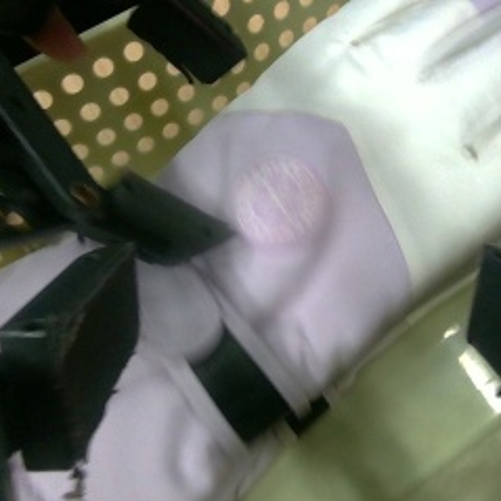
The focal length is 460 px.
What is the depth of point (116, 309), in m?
0.083
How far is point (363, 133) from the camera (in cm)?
14.6
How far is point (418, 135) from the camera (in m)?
0.144
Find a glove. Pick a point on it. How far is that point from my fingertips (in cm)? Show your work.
Where the fingertips would meet: at (295, 277), depth ≈ 11.2 cm
Glove: at (395, 147), depth ≈ 14.3 cm
Forward = object depth - fingertip depth = 14.3 - 11.2 = 3.1 cm
Right of the fingertips ≈ 3.4 cm
Down from the fingertips ≈ -3.9 cm
Distance = √(forward² + right² + down²) = √(3.1² + 3.4² + (-3.9)²) = 6.0 cm
